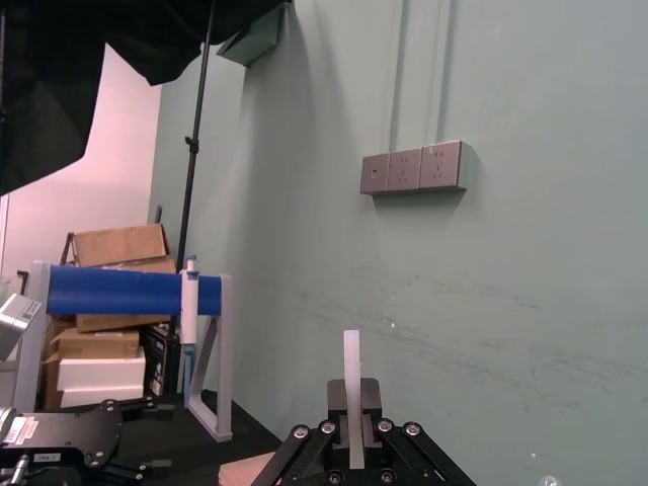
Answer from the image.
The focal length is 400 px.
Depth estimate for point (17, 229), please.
~85.8 inches
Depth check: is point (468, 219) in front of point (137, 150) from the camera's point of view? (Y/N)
Y
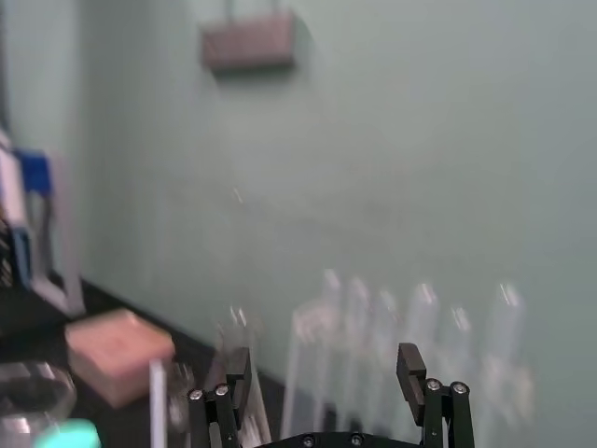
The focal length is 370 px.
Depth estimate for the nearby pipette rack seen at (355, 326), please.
~10.6 inches
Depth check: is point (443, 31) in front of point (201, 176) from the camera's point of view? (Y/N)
Y
